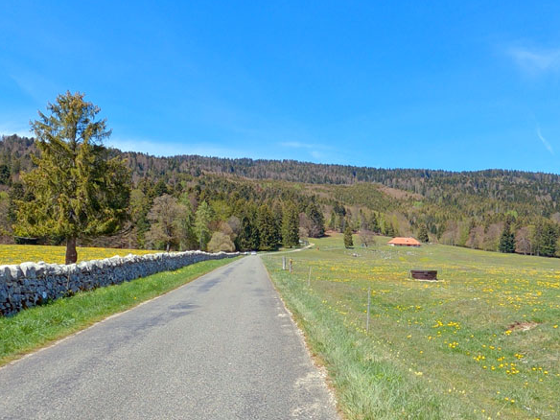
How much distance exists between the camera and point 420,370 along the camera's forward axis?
907 cm

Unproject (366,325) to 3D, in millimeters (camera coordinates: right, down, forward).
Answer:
(2545, 3424, 12583)

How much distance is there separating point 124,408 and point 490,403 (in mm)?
6686

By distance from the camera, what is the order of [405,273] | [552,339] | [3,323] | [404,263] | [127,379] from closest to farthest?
1. [127,379]
2. [3,323]
3. [552,339]
4. [405,273]
5. [404,263]

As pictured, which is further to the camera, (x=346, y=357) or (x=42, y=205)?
(x=42, y=205)

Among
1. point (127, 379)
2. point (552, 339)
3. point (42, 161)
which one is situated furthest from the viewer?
point (42, 161)

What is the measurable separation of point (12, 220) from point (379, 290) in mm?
63060

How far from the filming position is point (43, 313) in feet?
34.9

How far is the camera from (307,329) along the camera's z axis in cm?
969

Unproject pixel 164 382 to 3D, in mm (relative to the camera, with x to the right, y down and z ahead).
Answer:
(-1594, 2369, 5701)

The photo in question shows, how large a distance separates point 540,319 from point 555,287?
17.1 metres

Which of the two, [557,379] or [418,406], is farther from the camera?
[557,379]

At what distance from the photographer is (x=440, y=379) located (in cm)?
891

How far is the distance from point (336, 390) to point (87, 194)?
20572 millimetres

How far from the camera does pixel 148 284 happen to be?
63.4 feet

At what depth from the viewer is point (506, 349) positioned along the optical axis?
41.1 feet

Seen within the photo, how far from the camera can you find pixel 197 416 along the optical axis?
4.52m

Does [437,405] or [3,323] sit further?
[3,323]

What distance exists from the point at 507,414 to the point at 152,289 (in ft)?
46.8

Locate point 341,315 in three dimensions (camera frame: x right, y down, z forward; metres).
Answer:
(2.03, 3.49, 14.07)

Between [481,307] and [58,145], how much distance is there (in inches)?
880

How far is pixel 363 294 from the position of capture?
22.7 metres

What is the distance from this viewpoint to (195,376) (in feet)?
19.7
